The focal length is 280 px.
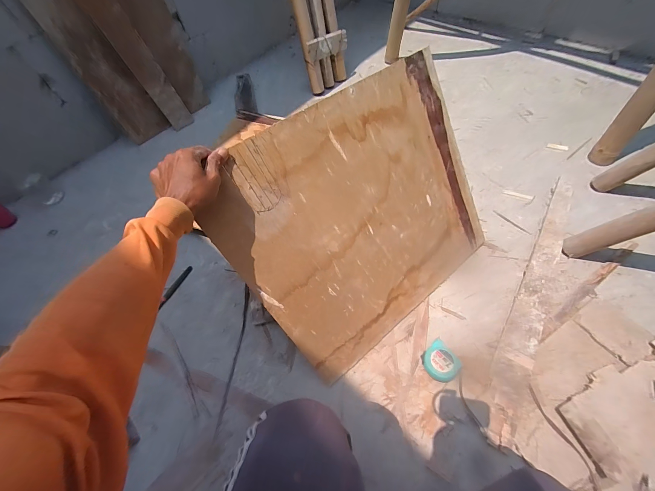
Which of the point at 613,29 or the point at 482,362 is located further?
the point at 613,29

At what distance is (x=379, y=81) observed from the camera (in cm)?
54.8

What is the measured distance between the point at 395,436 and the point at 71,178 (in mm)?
1402

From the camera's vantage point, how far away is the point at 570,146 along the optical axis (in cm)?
100.0

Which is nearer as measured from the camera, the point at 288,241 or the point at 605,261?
the point at 288,241

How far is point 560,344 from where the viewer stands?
637 millimetres

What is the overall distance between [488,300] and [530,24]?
5.085 ft

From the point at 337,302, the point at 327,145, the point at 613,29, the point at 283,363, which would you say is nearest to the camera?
the point at 327,145

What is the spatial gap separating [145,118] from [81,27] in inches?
12.00

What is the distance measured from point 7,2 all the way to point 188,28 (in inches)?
21.95

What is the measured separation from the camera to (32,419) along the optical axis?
0.194m

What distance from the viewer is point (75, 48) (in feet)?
3.028

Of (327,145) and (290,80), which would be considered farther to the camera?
(290,80)

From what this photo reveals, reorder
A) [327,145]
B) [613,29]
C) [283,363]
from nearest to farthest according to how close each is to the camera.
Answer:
1. [327,145]
2. [283,363]
3. [613,29]

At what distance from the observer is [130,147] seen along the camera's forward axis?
1162mm

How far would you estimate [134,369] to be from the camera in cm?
30.5

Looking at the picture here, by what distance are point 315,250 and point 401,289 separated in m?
0.269

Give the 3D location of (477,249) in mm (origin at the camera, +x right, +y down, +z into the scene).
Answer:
(426, 11, 789)

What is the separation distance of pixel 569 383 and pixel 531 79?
4.141 feet

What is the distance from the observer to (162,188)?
38.4cm

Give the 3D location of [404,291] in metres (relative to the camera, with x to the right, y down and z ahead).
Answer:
(0.194, 0.117, 0.701)

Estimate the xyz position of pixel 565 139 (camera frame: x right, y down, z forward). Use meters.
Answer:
(0.876, -0.390, 1.022)

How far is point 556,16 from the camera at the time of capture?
4.430 feet
